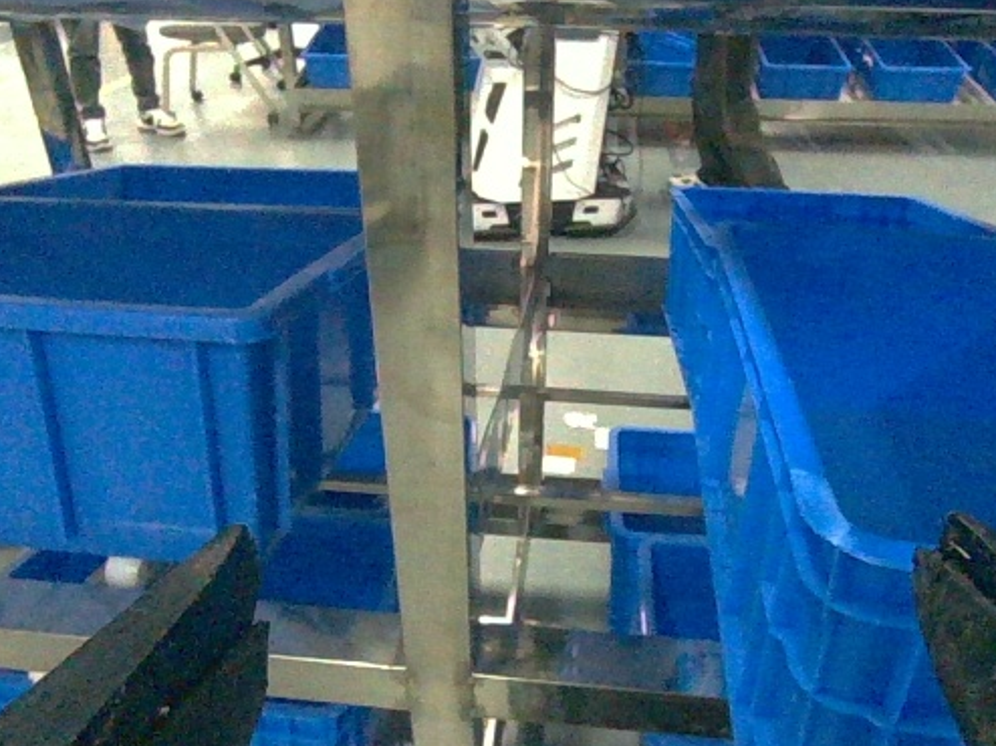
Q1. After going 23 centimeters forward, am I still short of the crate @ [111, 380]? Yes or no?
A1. yes

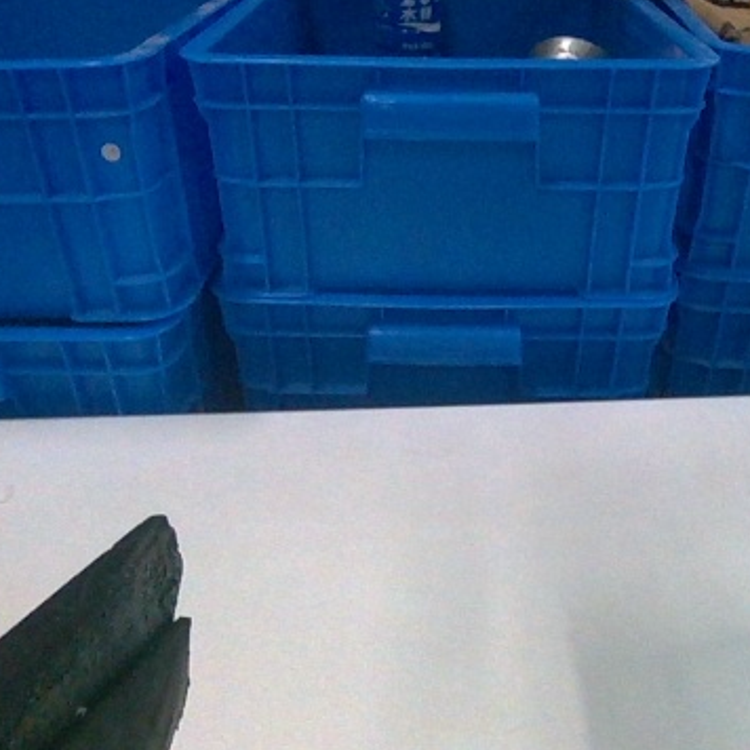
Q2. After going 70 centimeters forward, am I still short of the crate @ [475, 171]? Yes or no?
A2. no

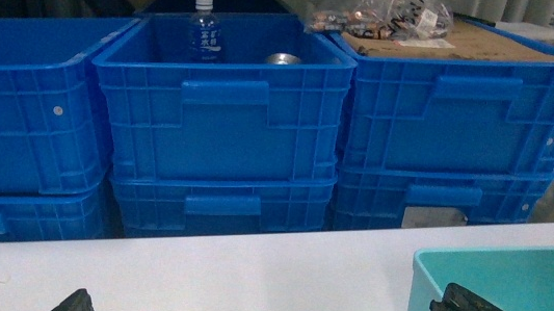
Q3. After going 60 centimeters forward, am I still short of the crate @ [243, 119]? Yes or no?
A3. no

